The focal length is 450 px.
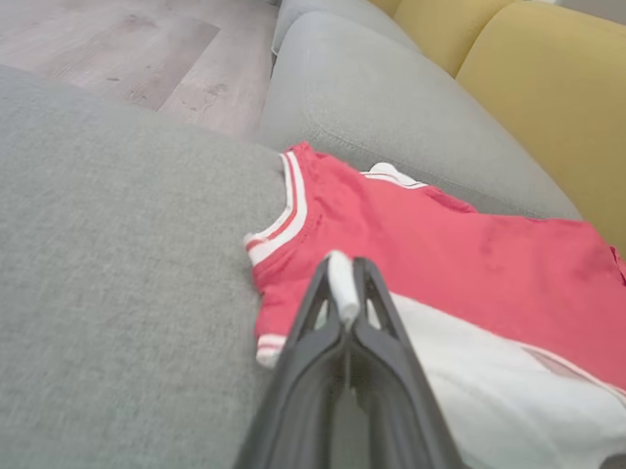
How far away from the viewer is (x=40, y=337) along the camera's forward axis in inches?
6.71

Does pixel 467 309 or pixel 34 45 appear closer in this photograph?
pixel 467 309

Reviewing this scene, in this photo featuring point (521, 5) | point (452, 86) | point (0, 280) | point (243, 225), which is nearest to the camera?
point (0, 280)

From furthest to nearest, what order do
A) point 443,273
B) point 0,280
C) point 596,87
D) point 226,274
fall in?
1. point 596,87
2. point 443,273
3. point 226,274
4. point 0,280

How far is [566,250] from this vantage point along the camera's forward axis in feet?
1.37

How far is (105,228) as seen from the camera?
22.7cm

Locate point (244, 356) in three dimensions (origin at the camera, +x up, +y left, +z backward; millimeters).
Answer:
(-52, 29, -194)

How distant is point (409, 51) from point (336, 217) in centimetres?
120.4

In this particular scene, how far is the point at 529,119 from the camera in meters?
1.08

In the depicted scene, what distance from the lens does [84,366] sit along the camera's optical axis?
0.17 meters

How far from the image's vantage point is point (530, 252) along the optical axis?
0.39 metres

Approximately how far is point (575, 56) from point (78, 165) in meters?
1.10

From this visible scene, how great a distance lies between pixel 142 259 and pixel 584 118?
976mm

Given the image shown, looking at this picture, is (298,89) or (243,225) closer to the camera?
(243,225)

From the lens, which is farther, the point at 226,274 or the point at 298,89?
the point at 298,89

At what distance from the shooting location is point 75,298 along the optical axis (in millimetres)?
189

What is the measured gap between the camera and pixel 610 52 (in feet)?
2.95

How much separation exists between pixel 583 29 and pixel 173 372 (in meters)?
1.23

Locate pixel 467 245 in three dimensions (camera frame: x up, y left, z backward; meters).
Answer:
(-0.009, -0.127, -0.362)

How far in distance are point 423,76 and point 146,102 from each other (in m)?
0.73

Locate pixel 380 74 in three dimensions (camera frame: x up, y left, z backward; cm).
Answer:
(32.3, -13.7, -89.9)

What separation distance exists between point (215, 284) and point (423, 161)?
486 millimetres

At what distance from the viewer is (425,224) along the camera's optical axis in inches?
14.44
